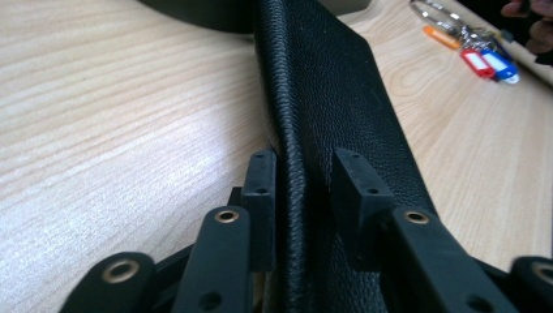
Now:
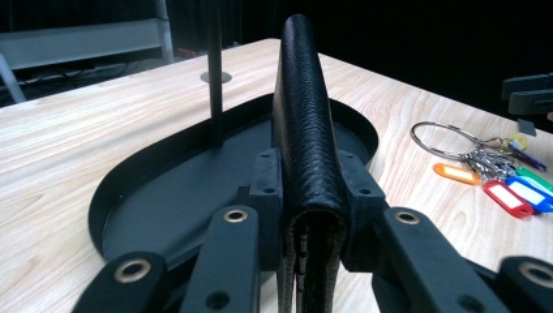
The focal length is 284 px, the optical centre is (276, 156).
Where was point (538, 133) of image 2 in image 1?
[513, 43]
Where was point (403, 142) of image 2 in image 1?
[401, 5]
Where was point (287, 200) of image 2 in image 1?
on the gripper
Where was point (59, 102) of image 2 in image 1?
out of view
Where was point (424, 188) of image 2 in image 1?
[410, 36]
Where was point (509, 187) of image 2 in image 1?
[482, 55]
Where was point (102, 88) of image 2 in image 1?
out of view
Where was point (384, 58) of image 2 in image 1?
out of view
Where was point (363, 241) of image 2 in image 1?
on the gripper
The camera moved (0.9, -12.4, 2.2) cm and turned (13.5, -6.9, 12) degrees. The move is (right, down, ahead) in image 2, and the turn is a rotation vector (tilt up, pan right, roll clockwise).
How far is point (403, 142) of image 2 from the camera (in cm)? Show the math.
In image 1: (401, 5)
Lens distortion: small
Corrected for the turn = (401, 5) rotated by (-13.5, 6.9, -12) degrees = (402, 53)
Disparity in y = 53 - 142 = -89 px
Pixels from centre = 53 - 156 = -103 px
Depth = (focal length * move down - pixels from centre * move ahead) / disparity = (284 * (-12.4) - (-103) * 2.2) / (-89) = (-3521.6 - (-226.6)) / (-89) = -3295 / (-89) = 37.0 cm
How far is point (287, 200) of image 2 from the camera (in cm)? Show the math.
In image 1: it moves with the camera, so can't triangulate
Estimated depth ≈ 8.2 cm
